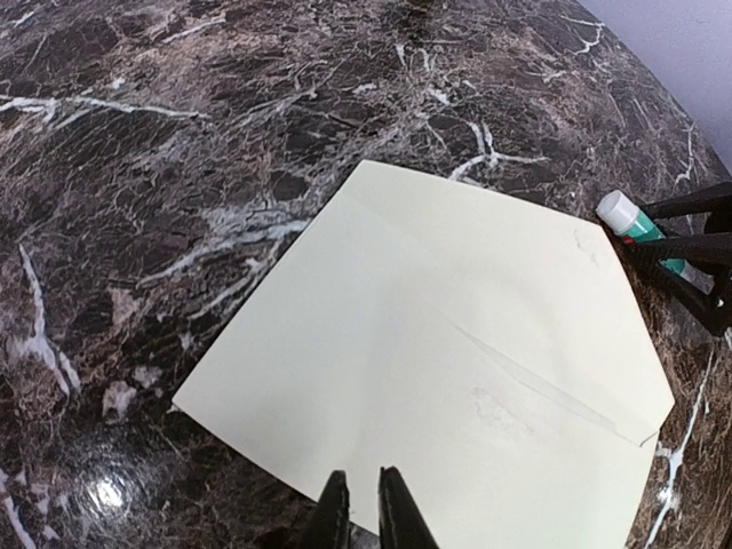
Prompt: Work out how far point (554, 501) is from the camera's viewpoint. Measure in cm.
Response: Around 13.9 cm.

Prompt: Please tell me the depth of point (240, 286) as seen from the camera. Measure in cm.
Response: I'd say 14.6 cm.

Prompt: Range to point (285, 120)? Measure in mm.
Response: It's 179 mm away.

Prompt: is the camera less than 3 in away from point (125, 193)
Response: No.

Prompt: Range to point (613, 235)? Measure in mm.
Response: 209 mm, roughly.

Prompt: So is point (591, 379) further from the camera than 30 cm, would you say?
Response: No.

